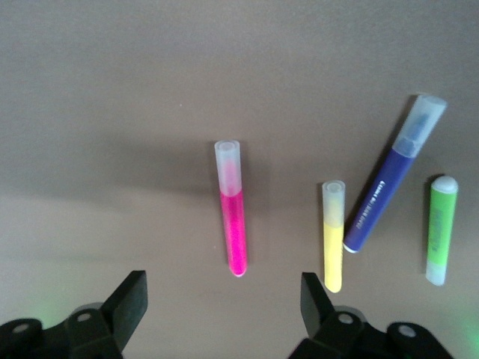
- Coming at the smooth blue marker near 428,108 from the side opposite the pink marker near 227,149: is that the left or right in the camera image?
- Right.
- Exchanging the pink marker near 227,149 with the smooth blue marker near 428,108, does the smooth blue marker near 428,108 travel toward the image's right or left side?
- Left.
